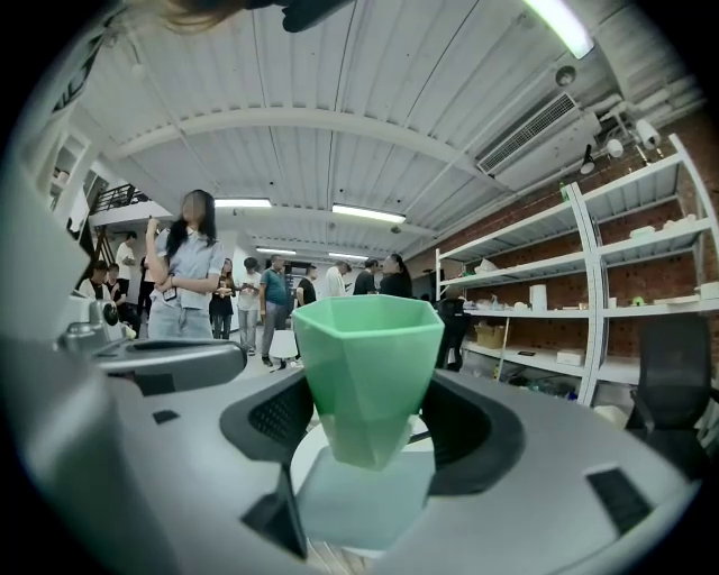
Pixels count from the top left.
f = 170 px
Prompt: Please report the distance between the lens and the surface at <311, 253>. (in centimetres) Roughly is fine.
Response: 583 cm

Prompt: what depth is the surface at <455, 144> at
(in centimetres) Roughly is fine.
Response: 164 cm

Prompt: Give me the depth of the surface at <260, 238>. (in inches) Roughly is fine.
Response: 206 in

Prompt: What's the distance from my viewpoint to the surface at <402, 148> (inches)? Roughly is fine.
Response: 73 in

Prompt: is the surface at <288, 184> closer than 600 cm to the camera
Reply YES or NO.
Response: YES

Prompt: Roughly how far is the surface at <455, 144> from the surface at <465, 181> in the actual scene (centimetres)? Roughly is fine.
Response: 82 cm

